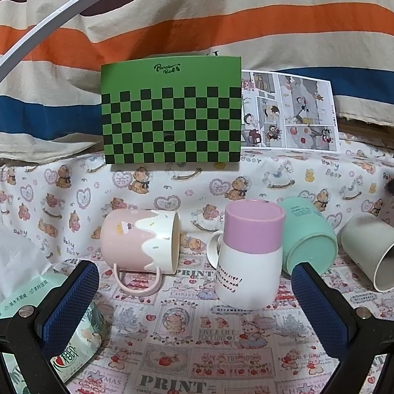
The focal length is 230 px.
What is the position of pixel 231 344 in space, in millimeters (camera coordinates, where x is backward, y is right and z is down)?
(-182, 33, 138)

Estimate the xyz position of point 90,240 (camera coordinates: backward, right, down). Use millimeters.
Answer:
(-318, -163, 67)

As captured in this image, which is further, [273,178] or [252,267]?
[273,178]

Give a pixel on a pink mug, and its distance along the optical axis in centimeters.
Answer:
[141,244], 25.4 centimeters

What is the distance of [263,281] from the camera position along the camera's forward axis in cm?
21.7

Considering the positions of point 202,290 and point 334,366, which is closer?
point 334,366

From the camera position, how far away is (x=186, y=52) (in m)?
0.342

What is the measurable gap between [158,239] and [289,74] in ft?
1.282

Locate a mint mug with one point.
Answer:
(308, 238)

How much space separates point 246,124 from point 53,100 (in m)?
0.329

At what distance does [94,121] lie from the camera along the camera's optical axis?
1.090 ft

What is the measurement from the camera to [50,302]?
0.068m

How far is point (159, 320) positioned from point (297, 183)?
251 millimetres

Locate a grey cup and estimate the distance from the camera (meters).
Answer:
[378,249], 0.212 meters

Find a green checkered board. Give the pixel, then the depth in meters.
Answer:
(172, 116), 0.258 meters

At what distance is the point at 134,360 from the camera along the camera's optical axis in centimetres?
16.0

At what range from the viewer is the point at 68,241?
1.083 feet

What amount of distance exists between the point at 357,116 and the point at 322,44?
0.165 meters

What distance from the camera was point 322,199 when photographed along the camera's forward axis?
0.309 meters

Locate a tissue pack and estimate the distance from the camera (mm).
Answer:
(75, 352), 137 mm

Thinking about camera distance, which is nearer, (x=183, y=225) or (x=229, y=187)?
(x=229, y=187)

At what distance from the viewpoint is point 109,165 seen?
11.78 inches
